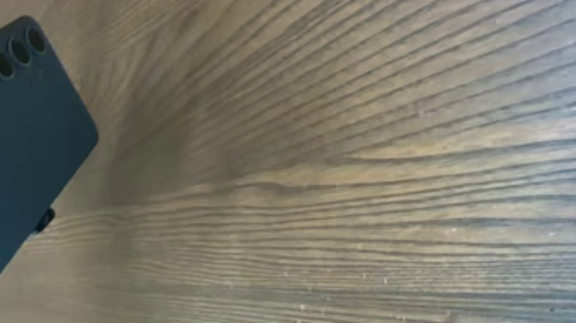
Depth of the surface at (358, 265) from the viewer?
0.297 m
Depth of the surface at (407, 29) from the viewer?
0.266 m
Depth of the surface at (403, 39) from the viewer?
0.268 m
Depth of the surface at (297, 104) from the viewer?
0.316 m
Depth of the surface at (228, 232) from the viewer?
0.368 m
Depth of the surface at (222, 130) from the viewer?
0.363 m
